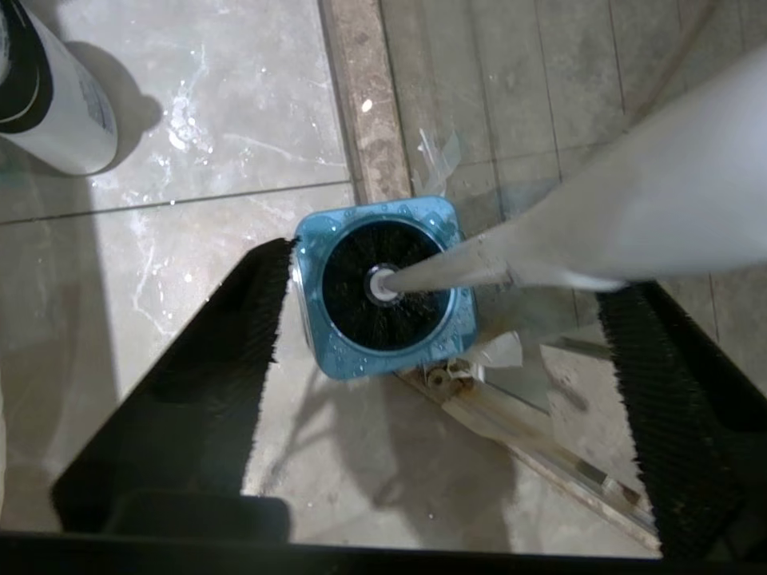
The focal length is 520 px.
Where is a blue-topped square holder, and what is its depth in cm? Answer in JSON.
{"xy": [372, 336], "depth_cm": 31.4}
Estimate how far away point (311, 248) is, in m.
0.298
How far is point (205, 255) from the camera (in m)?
0.447
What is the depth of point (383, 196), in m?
0.445
